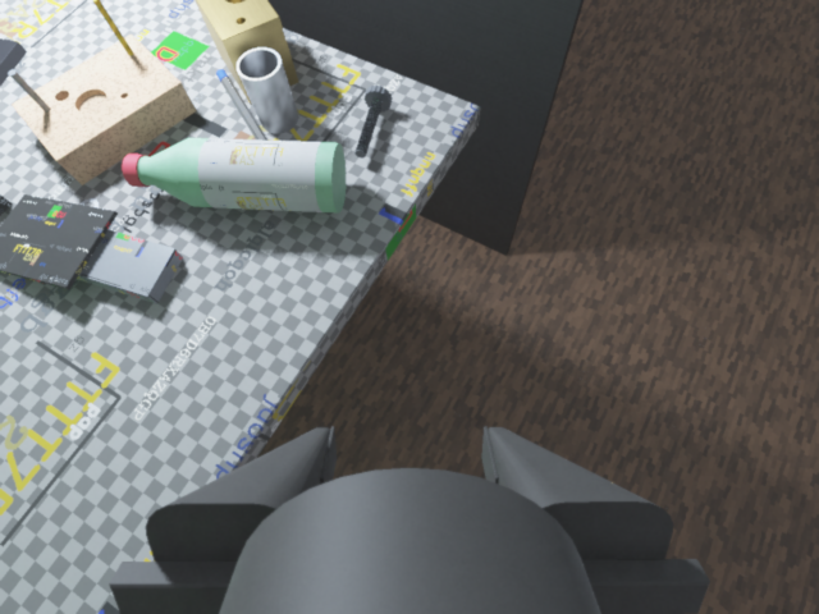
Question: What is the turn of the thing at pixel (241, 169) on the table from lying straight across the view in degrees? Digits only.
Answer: 4

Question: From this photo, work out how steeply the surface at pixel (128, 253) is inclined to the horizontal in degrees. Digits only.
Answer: 0

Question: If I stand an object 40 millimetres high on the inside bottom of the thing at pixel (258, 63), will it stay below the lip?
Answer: yes

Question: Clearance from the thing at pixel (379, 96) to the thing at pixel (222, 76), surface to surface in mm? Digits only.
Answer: 82

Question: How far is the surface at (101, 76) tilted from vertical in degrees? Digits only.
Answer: 90

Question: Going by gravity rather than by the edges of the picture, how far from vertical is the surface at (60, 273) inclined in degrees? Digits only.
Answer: 80

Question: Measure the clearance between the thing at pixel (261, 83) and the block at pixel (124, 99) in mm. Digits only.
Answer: 73

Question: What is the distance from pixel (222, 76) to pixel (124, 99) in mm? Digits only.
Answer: 102

